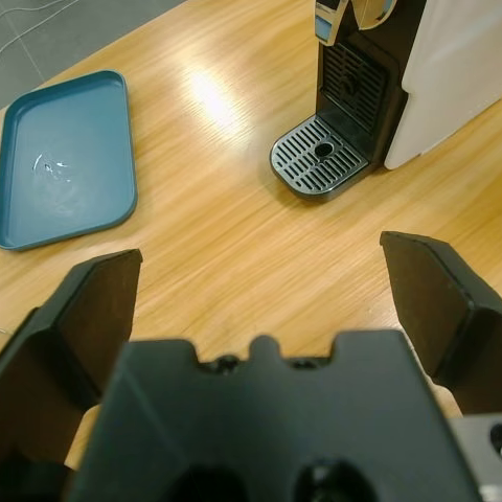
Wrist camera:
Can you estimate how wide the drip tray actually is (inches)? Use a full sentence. A gripper closing on the drip tray needs an opening of about 2.8 inches.
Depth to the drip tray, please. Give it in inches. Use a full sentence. The drip tray appears at a camera distance of 12.3 inches.
